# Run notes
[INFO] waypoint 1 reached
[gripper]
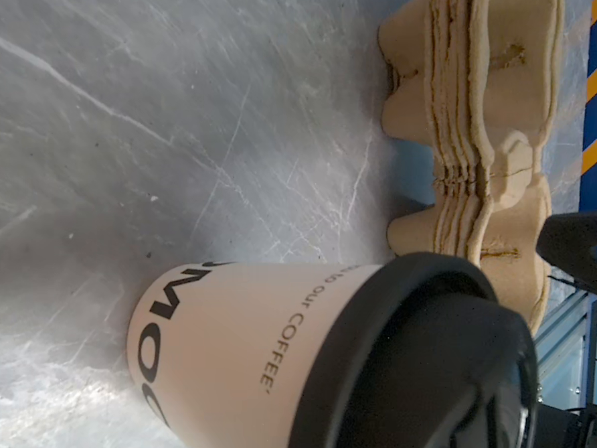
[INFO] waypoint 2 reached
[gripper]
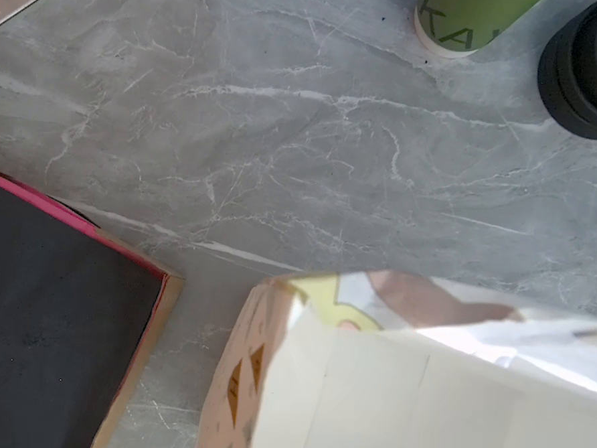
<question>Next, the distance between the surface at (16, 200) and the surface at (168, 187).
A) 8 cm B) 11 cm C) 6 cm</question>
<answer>B</answer>
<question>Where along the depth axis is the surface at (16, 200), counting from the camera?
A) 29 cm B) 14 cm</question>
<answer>A</answer>
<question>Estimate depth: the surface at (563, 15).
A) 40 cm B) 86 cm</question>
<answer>A</answer>
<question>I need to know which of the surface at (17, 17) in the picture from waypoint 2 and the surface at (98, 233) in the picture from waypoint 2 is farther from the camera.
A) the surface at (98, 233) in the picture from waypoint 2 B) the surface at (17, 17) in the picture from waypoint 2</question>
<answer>B</answer>
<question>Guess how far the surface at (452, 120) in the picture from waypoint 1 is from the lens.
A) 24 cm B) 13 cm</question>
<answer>A</answer>
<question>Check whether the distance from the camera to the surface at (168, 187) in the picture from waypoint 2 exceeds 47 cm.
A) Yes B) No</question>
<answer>B</answer>
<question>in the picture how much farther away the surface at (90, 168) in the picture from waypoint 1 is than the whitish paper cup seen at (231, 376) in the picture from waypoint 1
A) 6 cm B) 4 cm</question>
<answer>B</answer>
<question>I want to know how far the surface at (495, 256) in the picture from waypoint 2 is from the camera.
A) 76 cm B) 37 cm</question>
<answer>B</answer>
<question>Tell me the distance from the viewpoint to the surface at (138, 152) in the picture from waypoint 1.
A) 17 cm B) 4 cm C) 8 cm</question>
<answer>A</answer>
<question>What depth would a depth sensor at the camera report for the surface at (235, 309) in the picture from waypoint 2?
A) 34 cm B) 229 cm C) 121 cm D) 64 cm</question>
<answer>A</answer>
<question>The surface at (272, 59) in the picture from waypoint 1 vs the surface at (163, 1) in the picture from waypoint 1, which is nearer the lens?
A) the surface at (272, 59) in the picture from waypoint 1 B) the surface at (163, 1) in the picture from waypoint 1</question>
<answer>B</answer>
